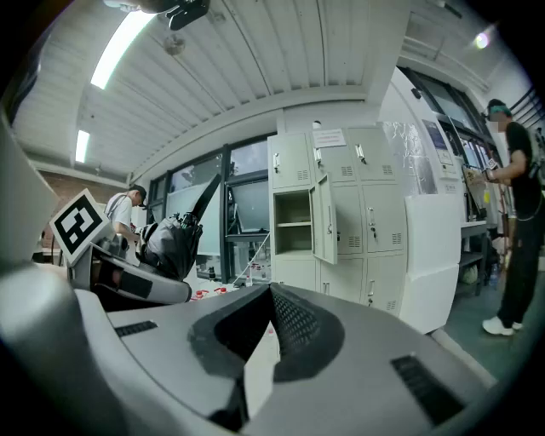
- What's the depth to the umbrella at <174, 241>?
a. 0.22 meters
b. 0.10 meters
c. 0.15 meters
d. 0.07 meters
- c.
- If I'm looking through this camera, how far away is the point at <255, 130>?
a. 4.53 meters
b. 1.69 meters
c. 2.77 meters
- b.
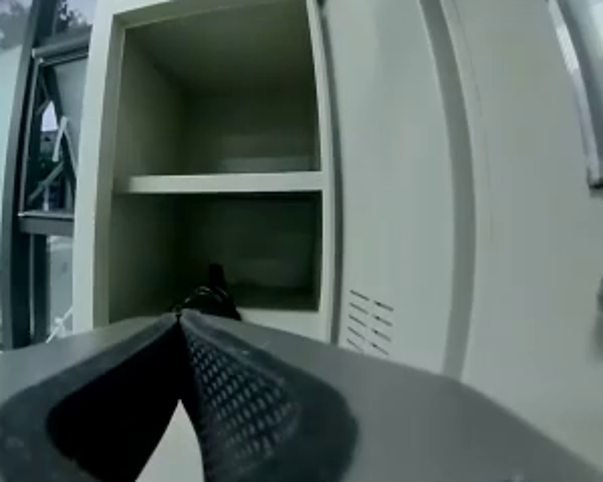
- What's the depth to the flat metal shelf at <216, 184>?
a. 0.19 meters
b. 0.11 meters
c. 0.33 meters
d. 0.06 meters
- c.
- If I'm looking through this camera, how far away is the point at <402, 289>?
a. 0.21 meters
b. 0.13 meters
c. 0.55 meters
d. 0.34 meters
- a.
